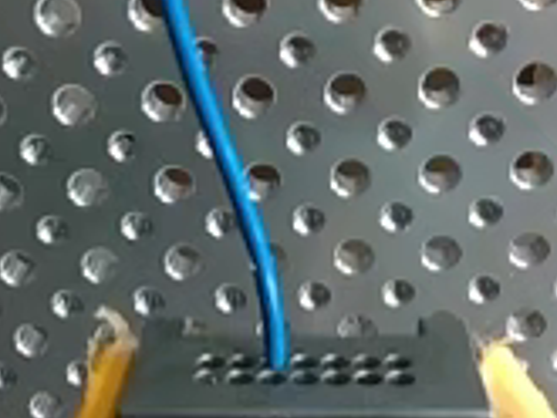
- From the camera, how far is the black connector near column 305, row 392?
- 11.2 centimeters or so.
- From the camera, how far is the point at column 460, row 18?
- 21.2 centimeters or so.
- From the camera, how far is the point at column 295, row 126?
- 22.4 centimeters or so.
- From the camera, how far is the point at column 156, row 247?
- 23.9 centimeters or so.
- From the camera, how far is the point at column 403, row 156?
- 22.5 centimeters or so.
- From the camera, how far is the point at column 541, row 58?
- 21.4 centimeters or so.
